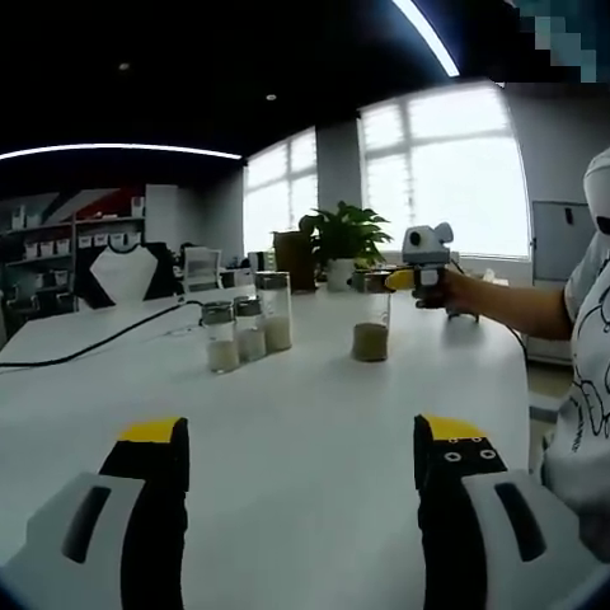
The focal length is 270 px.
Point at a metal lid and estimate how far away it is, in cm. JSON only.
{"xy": [216, 311], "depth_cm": 32.9}
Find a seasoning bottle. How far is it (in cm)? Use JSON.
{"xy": [271, 282], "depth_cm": 40.4}
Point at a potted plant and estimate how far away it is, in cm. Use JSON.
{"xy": [347, 235], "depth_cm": 103.2}
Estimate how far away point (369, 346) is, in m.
0.363
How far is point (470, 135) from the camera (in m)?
1.765
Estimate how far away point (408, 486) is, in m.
0.138
